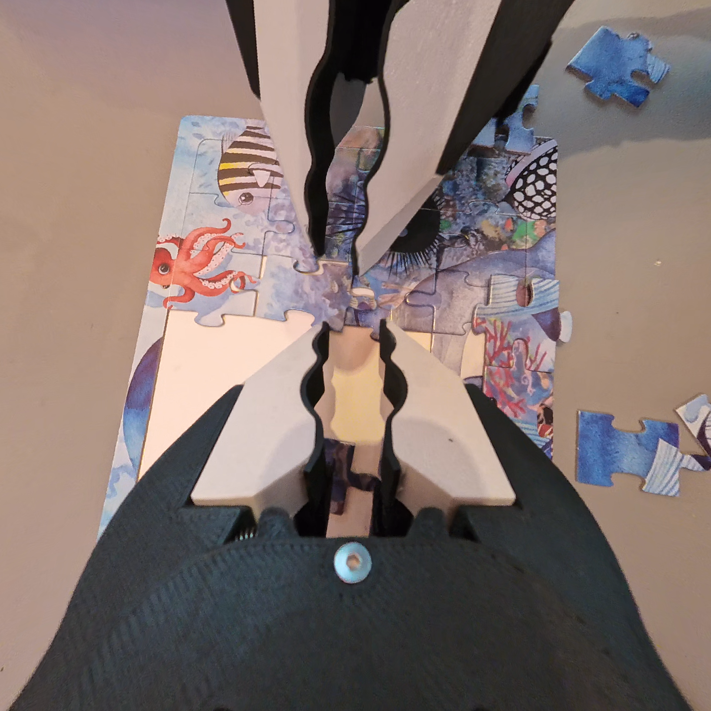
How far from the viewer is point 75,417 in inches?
6.07

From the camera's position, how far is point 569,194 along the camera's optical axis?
16.4 cm

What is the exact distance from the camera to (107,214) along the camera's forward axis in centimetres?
16.9

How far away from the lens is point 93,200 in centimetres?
17.1

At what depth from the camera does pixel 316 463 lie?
0.233 feet

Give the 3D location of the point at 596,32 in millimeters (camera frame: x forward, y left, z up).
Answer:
(176, -143, 191)

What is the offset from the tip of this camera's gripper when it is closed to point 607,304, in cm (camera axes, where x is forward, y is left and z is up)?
(0.4, -13.1, 1.1)

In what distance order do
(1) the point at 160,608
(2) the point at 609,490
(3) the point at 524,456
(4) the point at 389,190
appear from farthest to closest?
(2) the point at 609,490 > (4) the point at 389,190 > (3) the point at 524,456 > (1) the point at 160,608

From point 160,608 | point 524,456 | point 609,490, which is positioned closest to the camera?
point 160,608

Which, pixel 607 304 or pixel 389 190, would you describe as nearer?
pixel 389 190

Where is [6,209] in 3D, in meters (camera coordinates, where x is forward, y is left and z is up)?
(0.171, 0.201, 0.084)

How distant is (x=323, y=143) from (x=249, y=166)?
8.1 cm

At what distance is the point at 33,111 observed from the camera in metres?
0.180

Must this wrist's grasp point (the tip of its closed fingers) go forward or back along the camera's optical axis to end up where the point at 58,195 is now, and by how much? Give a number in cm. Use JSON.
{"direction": "forward", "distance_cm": 2.0}

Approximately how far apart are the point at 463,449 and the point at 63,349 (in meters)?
0.203

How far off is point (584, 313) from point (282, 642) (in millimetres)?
183

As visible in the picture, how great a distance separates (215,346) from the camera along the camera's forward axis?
0.158 m

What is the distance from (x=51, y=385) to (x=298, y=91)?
18.4 centimetres

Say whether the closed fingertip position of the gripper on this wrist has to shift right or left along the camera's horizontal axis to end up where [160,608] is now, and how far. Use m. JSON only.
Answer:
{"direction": "left", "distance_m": 0.029}

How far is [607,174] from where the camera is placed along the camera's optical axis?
6.49 inches

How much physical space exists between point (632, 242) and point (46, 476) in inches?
12.87

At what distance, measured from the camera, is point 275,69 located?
3.79 inches

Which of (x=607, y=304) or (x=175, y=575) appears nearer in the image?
(x=175, y=575)

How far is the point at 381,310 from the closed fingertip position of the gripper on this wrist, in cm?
1.7

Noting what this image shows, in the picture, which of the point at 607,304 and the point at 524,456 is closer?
the point at 524,456

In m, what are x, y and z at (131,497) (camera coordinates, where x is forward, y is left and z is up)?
(0.063, 0.047, -0.030)

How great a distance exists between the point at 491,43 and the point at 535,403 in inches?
5.44
